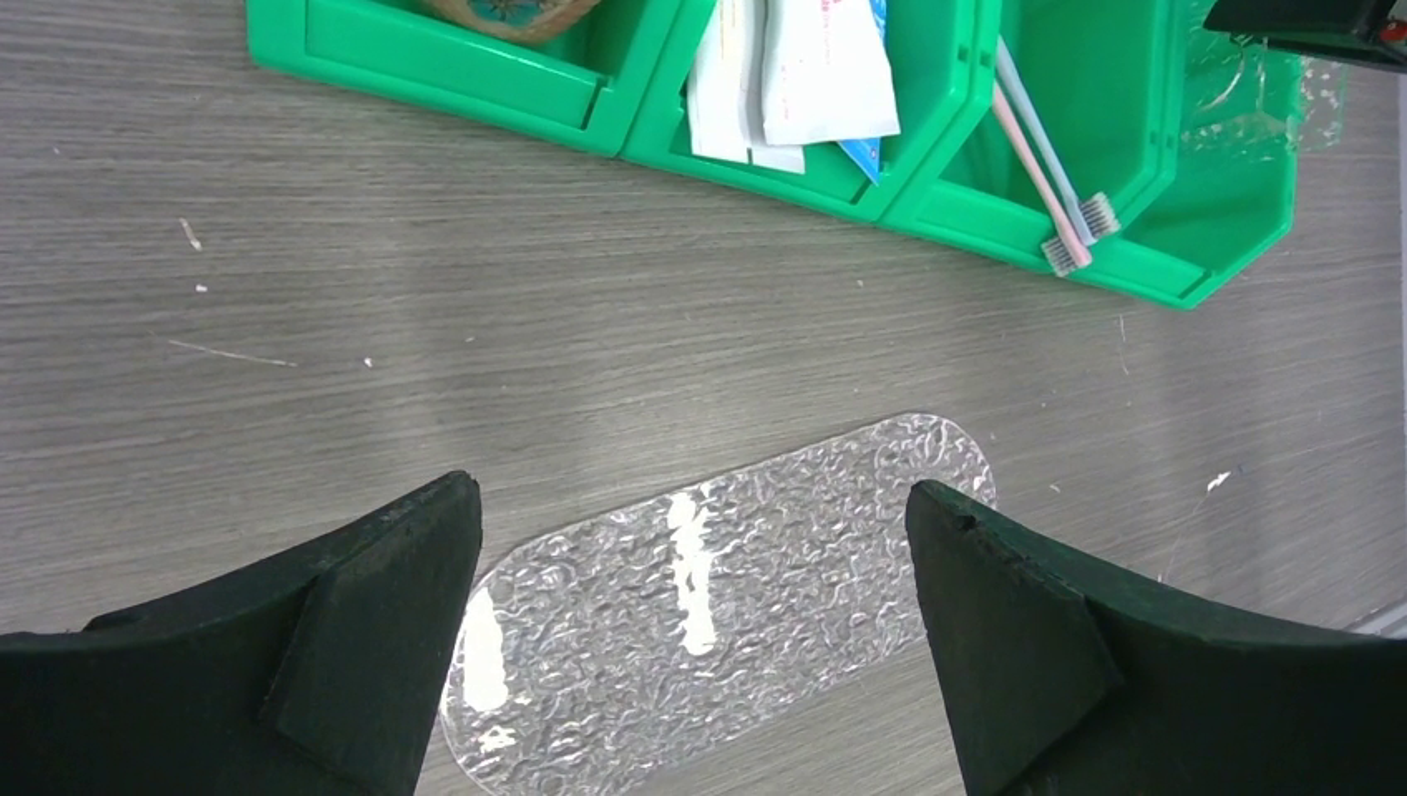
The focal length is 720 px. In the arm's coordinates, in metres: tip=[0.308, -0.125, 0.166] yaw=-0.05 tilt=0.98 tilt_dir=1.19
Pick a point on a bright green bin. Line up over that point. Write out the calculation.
Bright green bin: at (559, 92)
Going straight down, the gripper lands at: (528, 457)
Gap right in the image ~ -0.001 m
Gap up in the image ~ 0.127 m
Image right, in the arm's axes = (cos(yaw), sin(yaw)) = (cos(-0.05), sin(-0.05)) = (0.999, -0.050)
Image up, in the arm's axes = (-sin(yaw), cos(yaw)) = (0.050, 0.999)
Move = gap right * image right + gap up * image up = -0.001 * (0.999, -0.050) + 0.127 * (0.050, 0.999) = (0.005, 0.127) m
Target = tip + move = (0.308, -0.125) + (0.005, 0.127) = (0.313, 0.002) m
Length of the move = sqrt(0.005**2 + 0.127**2) = 0.127 m
Lined up already (within 0.02 m)? 0.127 >= 0.02, so no
